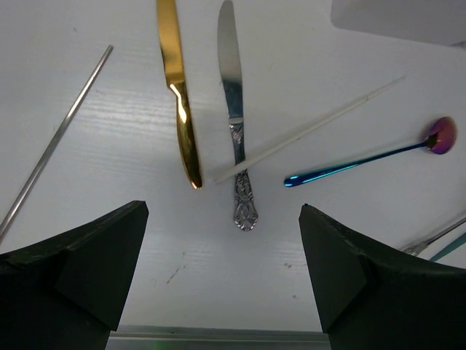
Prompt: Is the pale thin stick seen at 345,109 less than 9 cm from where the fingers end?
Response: no

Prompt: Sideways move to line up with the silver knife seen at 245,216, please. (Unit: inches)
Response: Maybe 0.7 in right.

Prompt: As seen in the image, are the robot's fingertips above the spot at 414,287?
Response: Yes.

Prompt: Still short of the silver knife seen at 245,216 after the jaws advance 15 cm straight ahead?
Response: no

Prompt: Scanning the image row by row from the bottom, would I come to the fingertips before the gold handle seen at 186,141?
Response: Yes.

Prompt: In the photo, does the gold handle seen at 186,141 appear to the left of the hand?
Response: yes

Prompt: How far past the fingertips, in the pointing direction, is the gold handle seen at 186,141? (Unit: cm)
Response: 12.5 cm.

